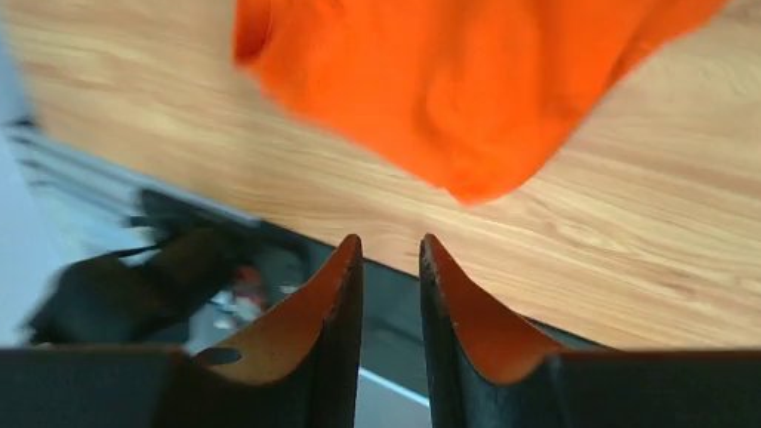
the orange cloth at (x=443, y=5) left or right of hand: right
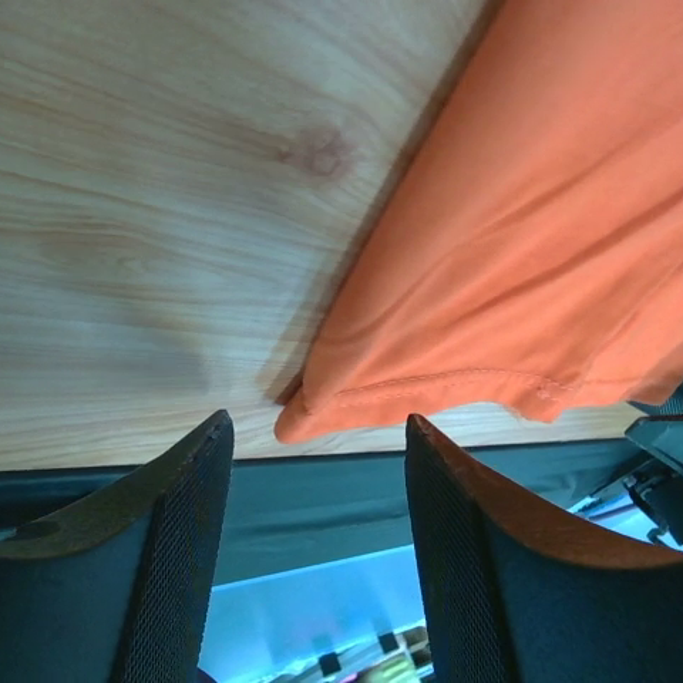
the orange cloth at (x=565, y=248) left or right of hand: right
